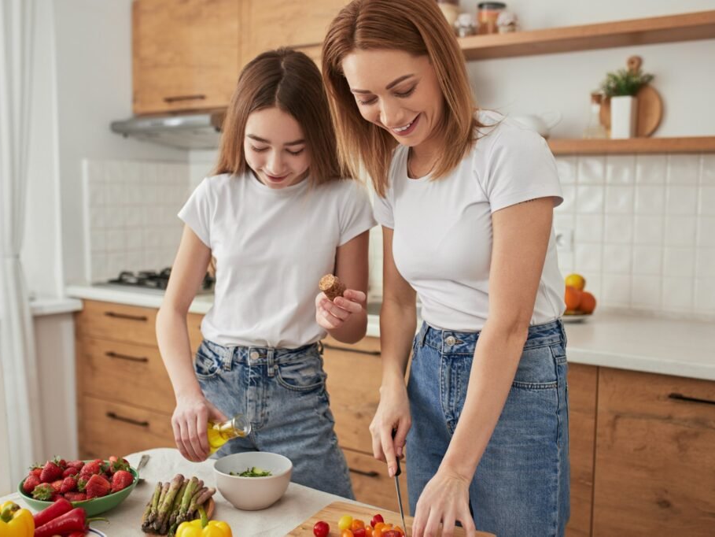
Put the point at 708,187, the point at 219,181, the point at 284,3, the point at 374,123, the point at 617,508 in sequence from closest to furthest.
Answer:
the point at 374,123, the point at 219,181, the point at 617,508, the point at 708,187, the point at 284,3

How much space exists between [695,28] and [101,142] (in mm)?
2366

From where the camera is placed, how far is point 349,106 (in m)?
1.26

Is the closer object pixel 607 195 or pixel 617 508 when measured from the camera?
pixel 617 508

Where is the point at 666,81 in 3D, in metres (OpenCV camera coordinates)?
(0.98, -0.59, 2.37)

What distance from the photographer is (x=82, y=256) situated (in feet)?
10.5

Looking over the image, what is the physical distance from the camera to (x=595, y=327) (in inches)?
89.2

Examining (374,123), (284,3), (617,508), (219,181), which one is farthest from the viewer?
(284,3)

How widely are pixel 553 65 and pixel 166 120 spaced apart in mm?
1522

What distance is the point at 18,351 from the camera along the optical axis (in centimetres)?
278

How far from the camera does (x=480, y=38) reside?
2.45 metres

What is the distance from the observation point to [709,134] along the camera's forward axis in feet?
7.62

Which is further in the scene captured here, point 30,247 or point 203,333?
point 30,247

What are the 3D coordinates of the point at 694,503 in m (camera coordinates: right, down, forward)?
(0.85, 0.59, 1.88)

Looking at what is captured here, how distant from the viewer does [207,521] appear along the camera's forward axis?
3.32 feet

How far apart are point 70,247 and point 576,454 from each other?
2.22 metres

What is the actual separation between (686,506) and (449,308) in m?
1.11

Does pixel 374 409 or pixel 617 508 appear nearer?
pixel 617 508

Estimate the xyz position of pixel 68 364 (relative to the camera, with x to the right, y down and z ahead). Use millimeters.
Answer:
(-1223, 407, 3152)

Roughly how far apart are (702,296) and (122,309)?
2118mm

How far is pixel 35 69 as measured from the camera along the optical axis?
3.04m

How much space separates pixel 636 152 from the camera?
7.46ft

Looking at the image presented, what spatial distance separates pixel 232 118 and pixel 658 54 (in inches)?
63.1
